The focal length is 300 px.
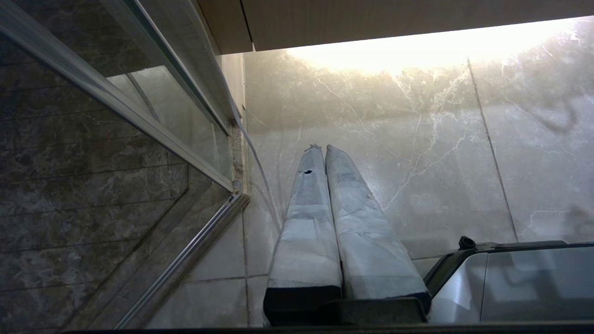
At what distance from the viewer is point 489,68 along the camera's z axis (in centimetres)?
56.4

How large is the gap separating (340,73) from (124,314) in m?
0.552

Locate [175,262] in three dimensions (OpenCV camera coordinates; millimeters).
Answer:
(-186, 146, 480)

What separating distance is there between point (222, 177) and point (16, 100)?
43.2 cm

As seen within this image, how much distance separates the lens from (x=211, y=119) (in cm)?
45.9

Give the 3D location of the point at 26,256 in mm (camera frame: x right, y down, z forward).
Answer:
(-428, 138, 488)

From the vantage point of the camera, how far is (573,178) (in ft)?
1.680

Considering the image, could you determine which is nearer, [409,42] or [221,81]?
[221,81]

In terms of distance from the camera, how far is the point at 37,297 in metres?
0.473

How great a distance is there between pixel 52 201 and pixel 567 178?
883mm

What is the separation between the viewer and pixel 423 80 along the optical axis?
567 mm

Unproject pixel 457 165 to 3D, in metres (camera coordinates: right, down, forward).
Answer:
(0.291, -0.011, 0.525)

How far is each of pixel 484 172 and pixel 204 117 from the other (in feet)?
1.563

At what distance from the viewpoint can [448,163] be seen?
527mm

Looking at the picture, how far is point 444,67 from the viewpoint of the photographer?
0.569 meters

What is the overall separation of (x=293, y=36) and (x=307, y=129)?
180mm

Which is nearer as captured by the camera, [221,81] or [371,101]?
[221,81]

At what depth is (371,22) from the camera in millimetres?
418

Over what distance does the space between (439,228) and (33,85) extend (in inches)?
30.46

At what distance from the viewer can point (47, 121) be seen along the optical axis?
54.6 centimetres
